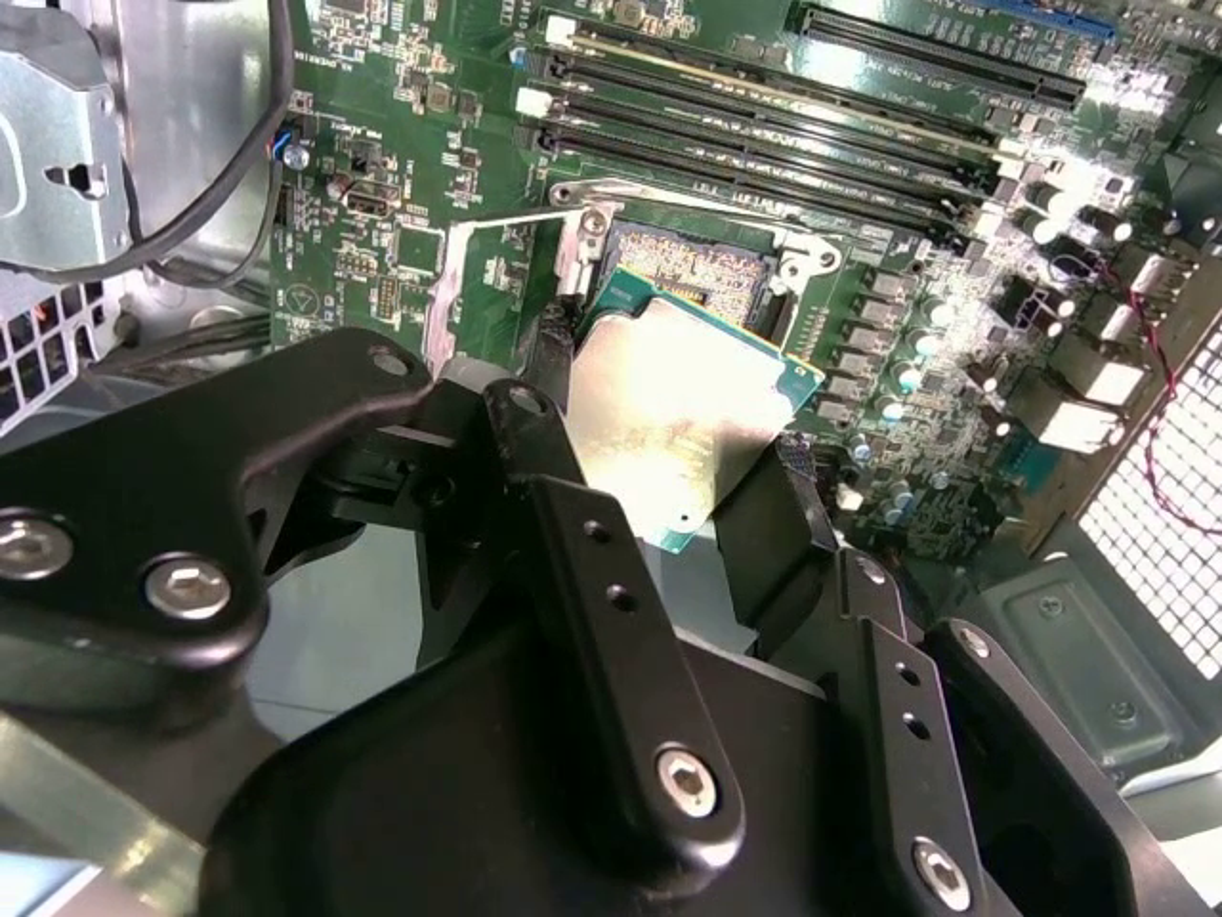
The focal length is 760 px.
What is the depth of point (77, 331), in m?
0.267
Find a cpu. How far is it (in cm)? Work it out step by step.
Position in the image: (678, 411)
Endpoints: (571, 370), (750, 464)
Size in pixels = √((750 - 571)² + (464 - 370)²) = 202 px
True size ≈ 4.0 cm
Depth = focal length · true size / size in pixels = 760 · 4.0 / 202 = 15.0 cm
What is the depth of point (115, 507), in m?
0.067
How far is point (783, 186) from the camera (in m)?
0.249
